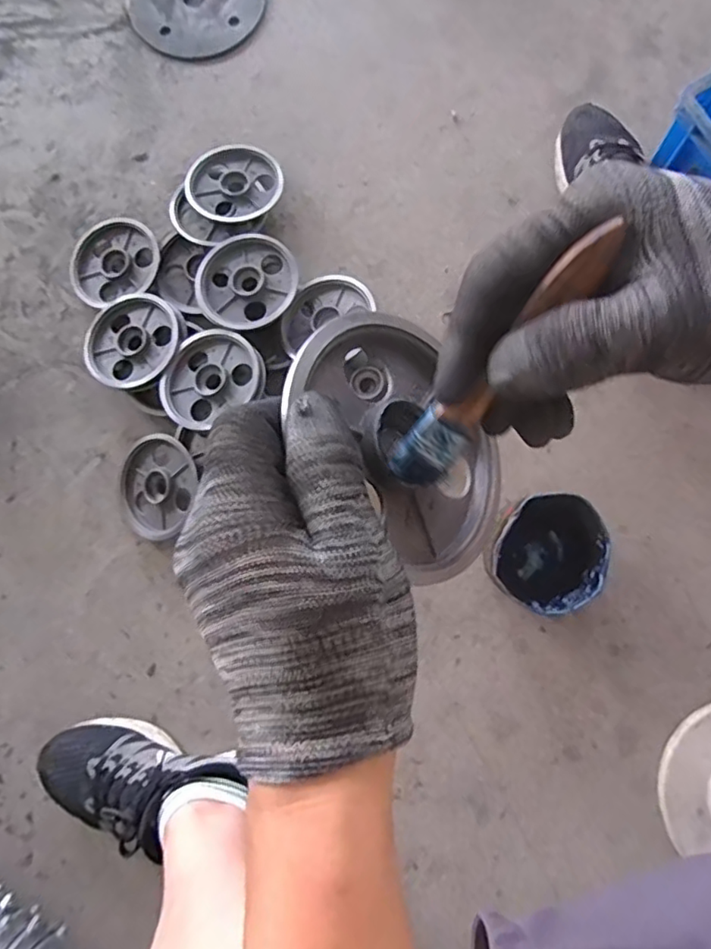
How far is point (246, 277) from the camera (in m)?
0.707
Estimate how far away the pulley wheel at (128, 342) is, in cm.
73.4
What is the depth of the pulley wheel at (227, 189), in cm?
76.9
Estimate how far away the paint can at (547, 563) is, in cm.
65.2
